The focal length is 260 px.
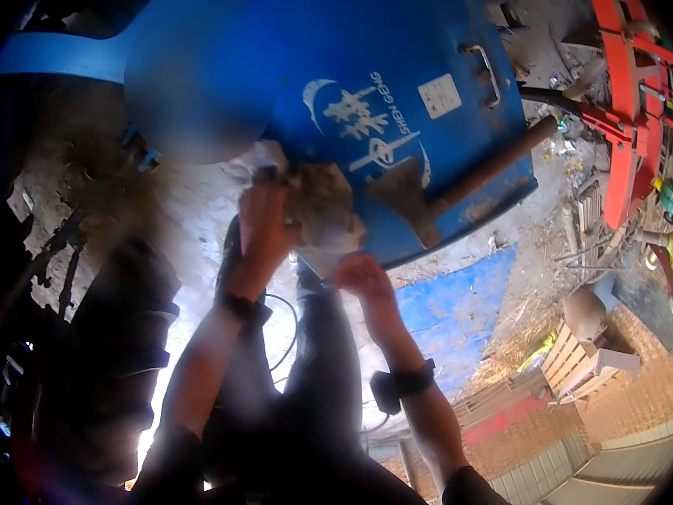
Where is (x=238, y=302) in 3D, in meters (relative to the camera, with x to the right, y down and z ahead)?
(-0.134, 0.068, 0.332)

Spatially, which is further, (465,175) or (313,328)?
(313,328)

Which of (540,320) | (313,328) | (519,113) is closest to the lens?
(519,113)

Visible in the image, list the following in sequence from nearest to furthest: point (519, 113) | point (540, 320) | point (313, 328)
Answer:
point (519, 113), point (313, 328), point (540, 320)

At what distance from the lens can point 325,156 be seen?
350mm

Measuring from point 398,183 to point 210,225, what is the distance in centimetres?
85.7

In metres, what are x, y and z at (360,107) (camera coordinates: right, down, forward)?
(0.031, -0.195, 0.309)

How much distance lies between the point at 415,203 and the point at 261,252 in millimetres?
243

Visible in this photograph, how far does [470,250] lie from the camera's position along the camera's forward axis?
4.241ft

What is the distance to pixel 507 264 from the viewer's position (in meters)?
1.471

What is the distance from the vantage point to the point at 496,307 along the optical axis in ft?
5.932

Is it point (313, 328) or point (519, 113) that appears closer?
point (519, 113)

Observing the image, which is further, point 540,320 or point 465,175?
point 540,320

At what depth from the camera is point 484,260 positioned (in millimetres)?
1382

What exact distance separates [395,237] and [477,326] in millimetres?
1966

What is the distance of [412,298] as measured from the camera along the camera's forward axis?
142.0 cm

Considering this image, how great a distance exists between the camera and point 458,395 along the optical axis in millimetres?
3497

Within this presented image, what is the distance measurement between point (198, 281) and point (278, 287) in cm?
42.4

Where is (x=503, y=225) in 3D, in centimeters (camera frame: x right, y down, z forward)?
(94.8, -15.7, 125.2)

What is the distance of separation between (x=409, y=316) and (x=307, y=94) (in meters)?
1.437

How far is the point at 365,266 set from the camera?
1.143 ft

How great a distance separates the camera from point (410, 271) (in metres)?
1.297

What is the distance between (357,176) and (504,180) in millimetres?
291
